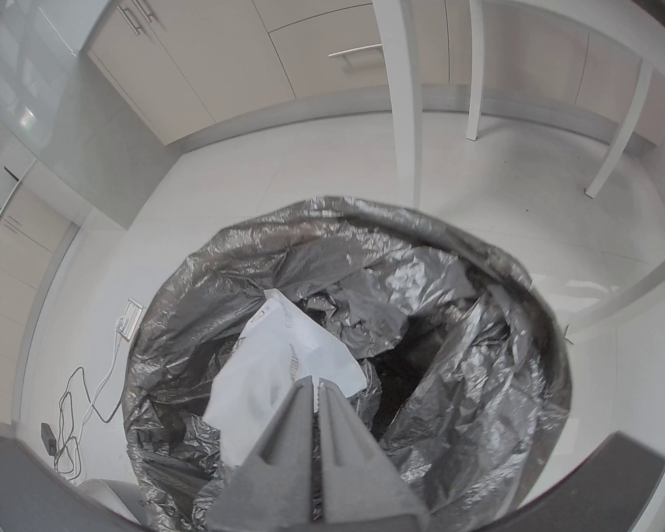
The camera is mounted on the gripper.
Which lies at the greater depth: point (202, 266) or point (510, 244)? Answer: Comparing how far point (202, 266) and point (510, 244) are from the camera, the farther is point (510, 244).
distance point (136, 355) and point (155, 200) Answer: The real-world distance between point (136, 355) and point (155, 200) is approximately 101.2 centimetres.
Guess how far point (155, 200) is from the lens. Answer: The estimated depth of point (155, 200) from the camera is 78.6 centimetres.
Could you check which is nearer to the camera, point (323, 119) or point (136, 355)? Answer: The nearer to the camera, of point (323, 119) and point (136, 355), is point (136, 355).
